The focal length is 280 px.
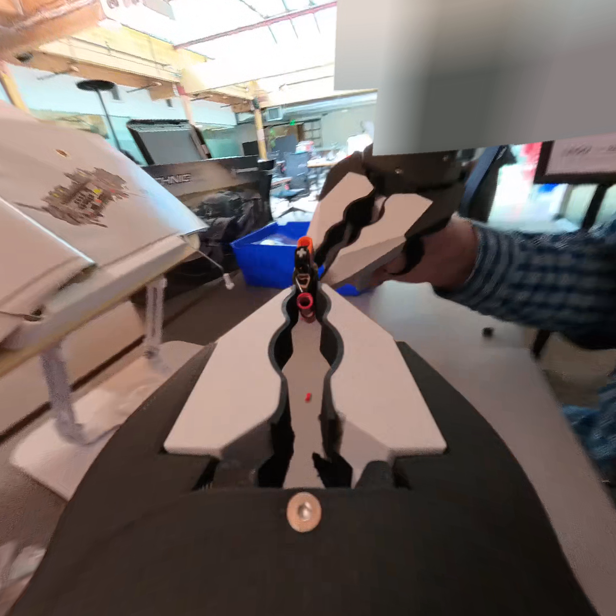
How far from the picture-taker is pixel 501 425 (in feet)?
0.925

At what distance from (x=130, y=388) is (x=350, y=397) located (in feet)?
1.249

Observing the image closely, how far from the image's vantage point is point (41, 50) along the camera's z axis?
4.577 meters

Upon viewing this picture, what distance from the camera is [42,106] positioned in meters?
4.780

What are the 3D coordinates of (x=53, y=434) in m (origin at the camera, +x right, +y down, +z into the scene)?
(-0.287, 0.142, 0.310)

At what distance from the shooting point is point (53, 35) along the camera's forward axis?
4.244m

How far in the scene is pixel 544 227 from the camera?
3177mm

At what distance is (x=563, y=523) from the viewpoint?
0.205 metres

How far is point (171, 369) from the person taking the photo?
15.73 inches

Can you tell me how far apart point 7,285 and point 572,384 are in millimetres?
1824

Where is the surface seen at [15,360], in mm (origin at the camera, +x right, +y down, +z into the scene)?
(-187, 34, 177)

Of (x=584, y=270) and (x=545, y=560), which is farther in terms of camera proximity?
(x=584, y=270)

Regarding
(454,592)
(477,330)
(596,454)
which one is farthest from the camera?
(477,330)

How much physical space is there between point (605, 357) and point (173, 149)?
2079 mm

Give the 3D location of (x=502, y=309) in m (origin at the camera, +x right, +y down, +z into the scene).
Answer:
(0.220, 0.002, 0.321)

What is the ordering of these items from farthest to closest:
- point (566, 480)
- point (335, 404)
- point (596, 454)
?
1. point (596, 454)
2. point (566, 480)
3. point (335, 404)

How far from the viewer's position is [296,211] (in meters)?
4.445

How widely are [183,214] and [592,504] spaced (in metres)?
0.539

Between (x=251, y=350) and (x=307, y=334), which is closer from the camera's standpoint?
(x=251, y=350)

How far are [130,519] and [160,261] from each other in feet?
0.968

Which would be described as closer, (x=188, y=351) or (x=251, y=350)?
(x=251, y=350)

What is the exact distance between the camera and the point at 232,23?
15.584 feet

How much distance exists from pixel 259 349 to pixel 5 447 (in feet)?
1.345
